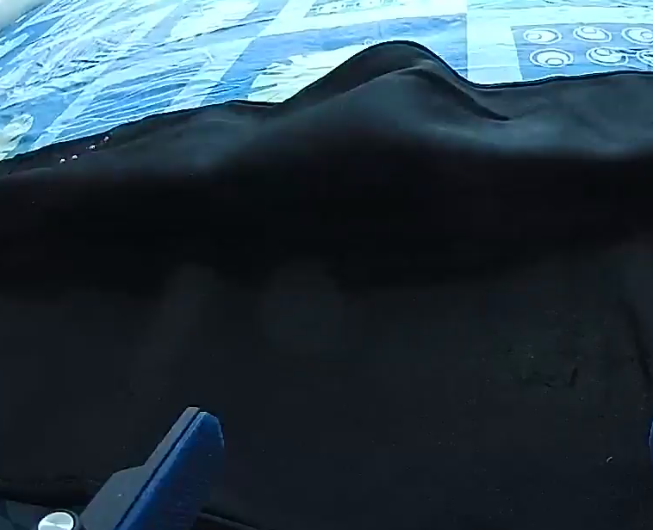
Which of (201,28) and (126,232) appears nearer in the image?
(126,232)

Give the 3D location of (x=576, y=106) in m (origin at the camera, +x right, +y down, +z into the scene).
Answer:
(0.154, -0.102, 0.294)

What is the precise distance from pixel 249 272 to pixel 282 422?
0.268 feet

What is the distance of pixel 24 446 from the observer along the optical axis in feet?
0.697

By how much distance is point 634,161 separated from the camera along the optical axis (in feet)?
0.742

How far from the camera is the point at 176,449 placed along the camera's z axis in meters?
0.103

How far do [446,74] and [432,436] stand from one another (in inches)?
8.70

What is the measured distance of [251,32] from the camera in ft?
1.783

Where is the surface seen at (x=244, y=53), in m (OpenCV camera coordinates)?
(-0.089, -0.208, 0.496)

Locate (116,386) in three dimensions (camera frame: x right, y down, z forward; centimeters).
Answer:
(-9.7, 5.4, 22.2)

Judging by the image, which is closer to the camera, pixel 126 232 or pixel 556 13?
pixel 126 232

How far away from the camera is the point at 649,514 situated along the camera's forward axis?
132 millimetres

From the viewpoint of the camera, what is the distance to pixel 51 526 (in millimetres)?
73

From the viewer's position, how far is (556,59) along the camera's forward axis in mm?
359

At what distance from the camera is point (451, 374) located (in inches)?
7.59

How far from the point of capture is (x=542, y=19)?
421mm

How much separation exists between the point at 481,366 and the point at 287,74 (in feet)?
1.077

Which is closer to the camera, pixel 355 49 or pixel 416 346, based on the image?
pixel 416 346

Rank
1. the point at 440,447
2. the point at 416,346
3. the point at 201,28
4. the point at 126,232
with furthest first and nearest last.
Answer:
the point at 201,28 > the point at 126,232 > the point at 416,346 > the point at 440,447

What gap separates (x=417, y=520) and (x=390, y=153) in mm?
165

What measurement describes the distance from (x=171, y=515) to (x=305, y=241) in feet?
0.579

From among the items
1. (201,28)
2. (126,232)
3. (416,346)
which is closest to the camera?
(416,346)

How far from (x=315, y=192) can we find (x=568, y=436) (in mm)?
163
